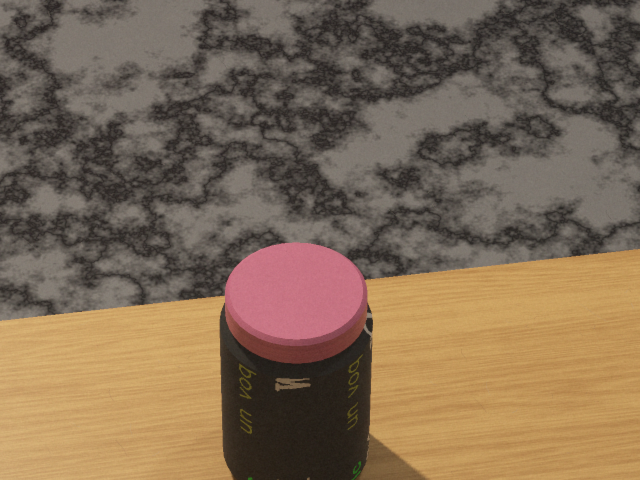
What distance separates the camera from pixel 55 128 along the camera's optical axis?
2.30 meters

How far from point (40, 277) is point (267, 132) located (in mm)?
248

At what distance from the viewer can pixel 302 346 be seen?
1.15 m

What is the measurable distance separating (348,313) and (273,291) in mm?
35

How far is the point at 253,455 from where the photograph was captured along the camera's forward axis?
1209 mm

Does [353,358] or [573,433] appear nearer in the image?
[353,358]

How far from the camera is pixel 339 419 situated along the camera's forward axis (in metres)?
1.19

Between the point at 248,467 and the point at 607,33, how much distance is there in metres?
1.24

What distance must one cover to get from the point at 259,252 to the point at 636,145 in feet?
3.75

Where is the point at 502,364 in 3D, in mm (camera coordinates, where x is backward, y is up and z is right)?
(-1292, -59, 87)

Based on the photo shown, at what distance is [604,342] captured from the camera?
51.27 inches

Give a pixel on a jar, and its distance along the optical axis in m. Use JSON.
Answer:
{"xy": [296, 365], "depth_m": 1.164}

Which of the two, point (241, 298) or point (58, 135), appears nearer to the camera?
point (241, 298)

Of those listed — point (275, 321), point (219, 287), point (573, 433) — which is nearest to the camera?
point (275, 321)

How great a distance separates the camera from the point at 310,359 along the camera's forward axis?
1.16 m

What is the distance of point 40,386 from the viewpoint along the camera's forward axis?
4.198 ft

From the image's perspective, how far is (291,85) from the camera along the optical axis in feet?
7.68

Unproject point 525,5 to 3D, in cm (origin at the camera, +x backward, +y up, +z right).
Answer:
(-241.7, 20.8, 18.3)
